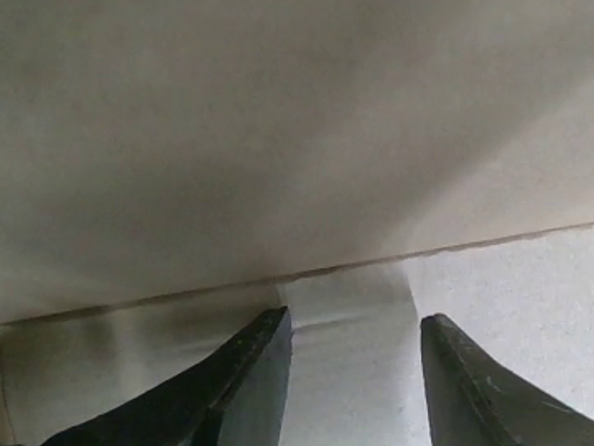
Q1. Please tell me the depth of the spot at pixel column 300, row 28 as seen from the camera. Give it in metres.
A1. 0.07 m.

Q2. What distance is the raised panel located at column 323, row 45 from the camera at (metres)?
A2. 0.08 m.

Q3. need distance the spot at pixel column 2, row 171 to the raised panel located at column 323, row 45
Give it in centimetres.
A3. 5 cm.

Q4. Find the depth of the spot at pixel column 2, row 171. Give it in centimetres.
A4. 9 cm.

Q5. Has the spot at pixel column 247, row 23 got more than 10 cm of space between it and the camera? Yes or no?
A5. No.

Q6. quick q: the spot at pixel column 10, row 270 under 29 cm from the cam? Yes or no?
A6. Yes.

